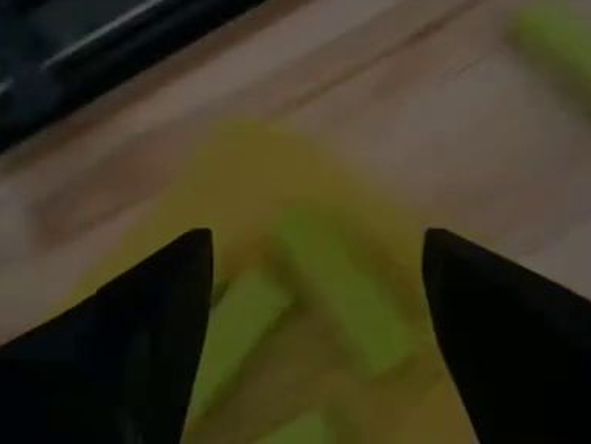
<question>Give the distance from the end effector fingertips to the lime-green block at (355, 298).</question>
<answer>0.102 meters</answer>
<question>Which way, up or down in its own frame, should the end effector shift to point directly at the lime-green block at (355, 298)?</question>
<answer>down</answer>
